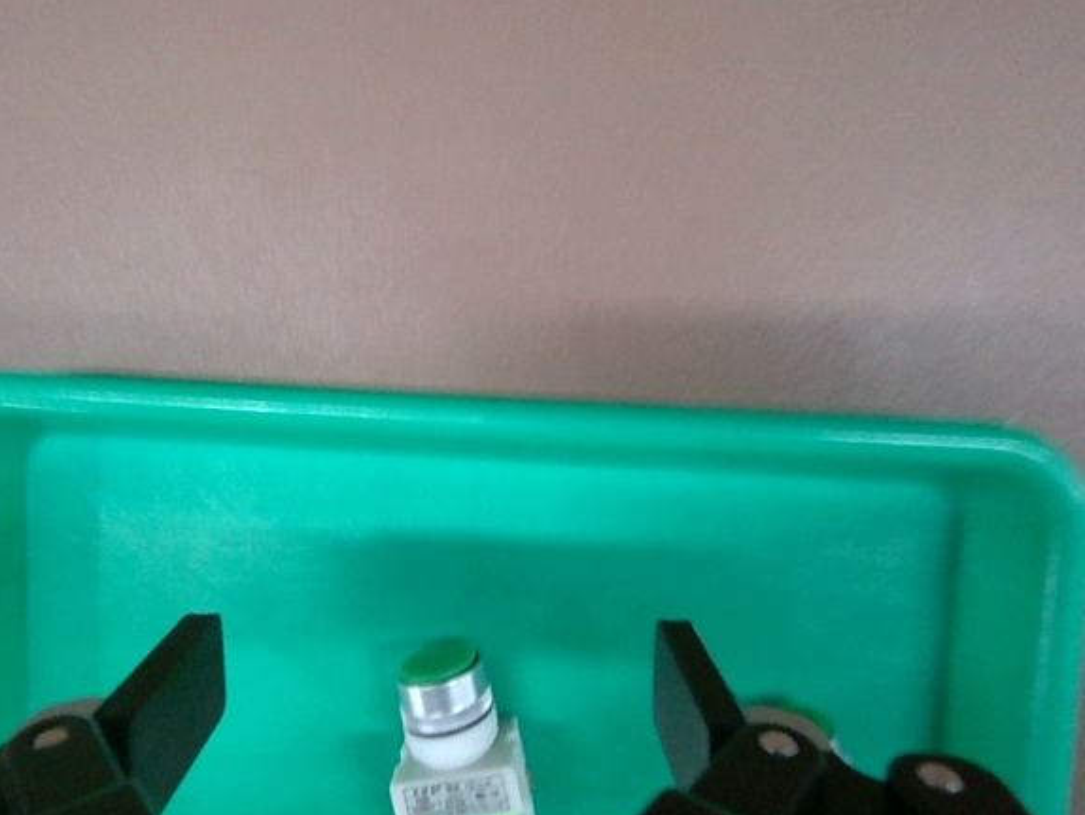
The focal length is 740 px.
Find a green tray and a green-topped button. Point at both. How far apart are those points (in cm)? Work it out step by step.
Green tray: at (878, 572), depth ≈ 22.0 cm
Green-topped button: at (445, 660), depth ≈ 21.7 cm
Difference in the image plane ≈ 13.3 cm
Depth difference = 22.0 - 21.7 = 0.3 cm
Total distance = √(difference in the image plane² + depth difference²) = √(13.3² + 0.3²) = 13.3 cm
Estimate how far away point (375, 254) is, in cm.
22.5
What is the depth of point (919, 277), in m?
0.22
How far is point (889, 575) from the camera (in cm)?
22.0
